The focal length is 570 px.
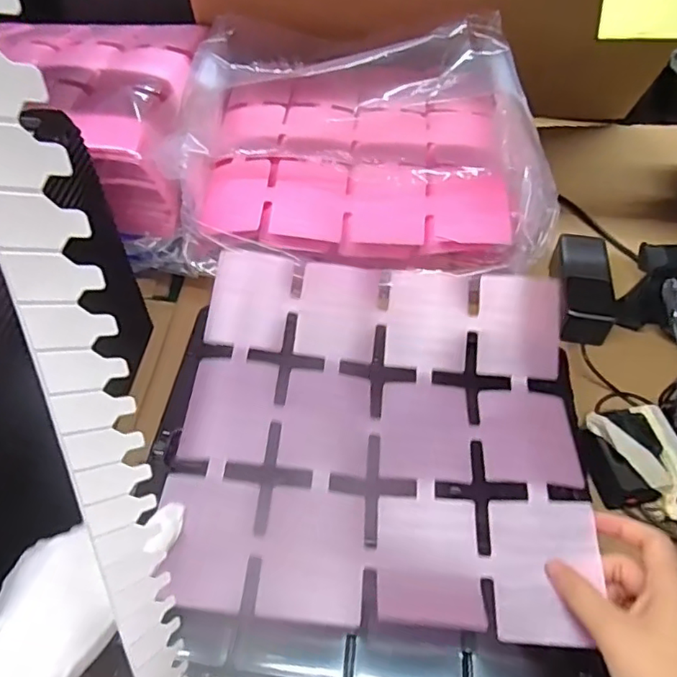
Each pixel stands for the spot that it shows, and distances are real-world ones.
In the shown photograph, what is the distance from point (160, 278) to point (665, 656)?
0.607 m

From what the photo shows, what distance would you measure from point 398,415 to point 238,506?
0.150 meters

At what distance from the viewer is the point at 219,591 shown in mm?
404

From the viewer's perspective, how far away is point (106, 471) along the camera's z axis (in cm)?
23.5

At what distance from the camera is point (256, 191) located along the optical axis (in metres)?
0.579

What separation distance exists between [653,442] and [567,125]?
57.2 centimetres

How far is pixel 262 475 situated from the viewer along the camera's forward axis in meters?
0.453

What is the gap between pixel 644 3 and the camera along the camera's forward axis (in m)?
0.333

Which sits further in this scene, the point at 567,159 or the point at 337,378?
the point at 567,159

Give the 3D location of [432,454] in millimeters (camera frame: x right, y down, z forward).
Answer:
(75, 92, 465)

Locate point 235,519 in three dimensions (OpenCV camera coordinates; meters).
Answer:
(-0.077, 0.135, 0.433)

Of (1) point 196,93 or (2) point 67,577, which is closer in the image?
(2) point 67,577

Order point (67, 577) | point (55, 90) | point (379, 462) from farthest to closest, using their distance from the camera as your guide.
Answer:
point (55, 90) > point (379, 462) > point (67, 577)

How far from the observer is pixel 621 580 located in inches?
15.70

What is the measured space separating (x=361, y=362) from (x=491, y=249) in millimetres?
179

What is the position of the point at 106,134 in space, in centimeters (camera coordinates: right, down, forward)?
(-21.9, -19.3, 52.4)

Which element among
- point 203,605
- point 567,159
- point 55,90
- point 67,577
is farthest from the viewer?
point 567,159

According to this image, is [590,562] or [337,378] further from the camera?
[337,378]

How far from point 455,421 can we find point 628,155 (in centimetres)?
58.8

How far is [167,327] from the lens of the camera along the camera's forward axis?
25.67 inches

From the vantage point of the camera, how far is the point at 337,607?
404 mm

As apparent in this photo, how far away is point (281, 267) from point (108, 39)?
0.378 m

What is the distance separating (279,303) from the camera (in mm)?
524
